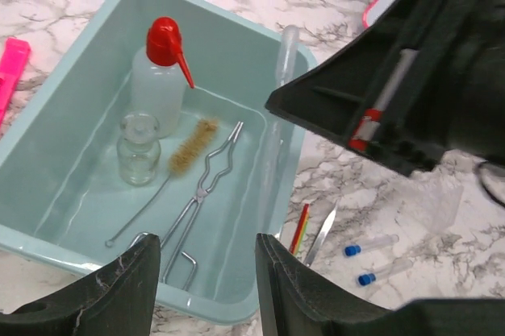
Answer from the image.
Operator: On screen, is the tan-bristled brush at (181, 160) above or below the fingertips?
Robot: above
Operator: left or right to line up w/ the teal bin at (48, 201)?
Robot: left
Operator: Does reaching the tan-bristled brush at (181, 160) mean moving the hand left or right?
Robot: left
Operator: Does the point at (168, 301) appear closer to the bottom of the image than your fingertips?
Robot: yes
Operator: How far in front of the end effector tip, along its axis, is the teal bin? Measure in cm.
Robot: 12.6
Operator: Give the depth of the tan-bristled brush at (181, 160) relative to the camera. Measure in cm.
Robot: 41.8
